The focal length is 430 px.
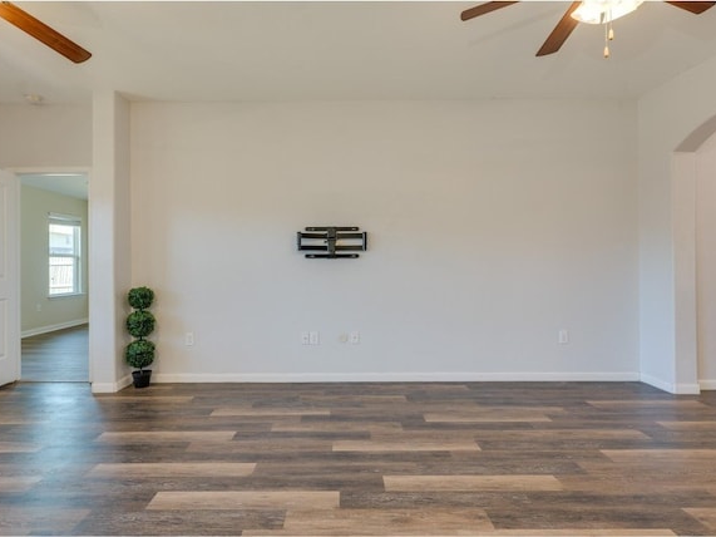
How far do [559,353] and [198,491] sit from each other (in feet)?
11.6

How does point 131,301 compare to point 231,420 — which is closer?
point 231,420

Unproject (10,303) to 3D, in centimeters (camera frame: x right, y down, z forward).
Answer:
(-346, 34, 412)

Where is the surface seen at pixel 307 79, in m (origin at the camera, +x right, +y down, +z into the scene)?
(-0.44, -1.65, 3.70)

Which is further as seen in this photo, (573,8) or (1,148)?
(1,148)

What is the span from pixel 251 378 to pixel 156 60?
2906 mm

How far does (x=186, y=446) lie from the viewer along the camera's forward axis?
2.69 m

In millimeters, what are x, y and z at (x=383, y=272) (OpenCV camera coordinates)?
(244, 44, 4235)

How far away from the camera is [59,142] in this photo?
4179 mm

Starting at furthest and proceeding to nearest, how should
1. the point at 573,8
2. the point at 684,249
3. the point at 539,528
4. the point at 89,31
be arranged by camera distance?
the point at 684,249 > the point at 89,31 > the point at 573,8 > the point at 539,528

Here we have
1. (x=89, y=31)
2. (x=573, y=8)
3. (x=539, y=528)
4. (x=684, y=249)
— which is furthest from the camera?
(x=684, y=249)

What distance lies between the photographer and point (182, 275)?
164 inches

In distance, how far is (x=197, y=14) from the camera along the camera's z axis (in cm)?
272

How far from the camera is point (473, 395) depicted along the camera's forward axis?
12.4 feet

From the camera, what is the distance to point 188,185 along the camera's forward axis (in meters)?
4.17

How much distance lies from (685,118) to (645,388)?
2400 millimetres

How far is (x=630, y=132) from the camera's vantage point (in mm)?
4291

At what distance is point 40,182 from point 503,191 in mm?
7454

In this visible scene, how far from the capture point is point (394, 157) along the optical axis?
13.9 feet

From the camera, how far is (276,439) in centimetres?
281

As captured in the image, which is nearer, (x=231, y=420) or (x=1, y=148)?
(x=231, y=420)

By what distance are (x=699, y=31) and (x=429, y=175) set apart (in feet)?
7.12

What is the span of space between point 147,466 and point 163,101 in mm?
3318
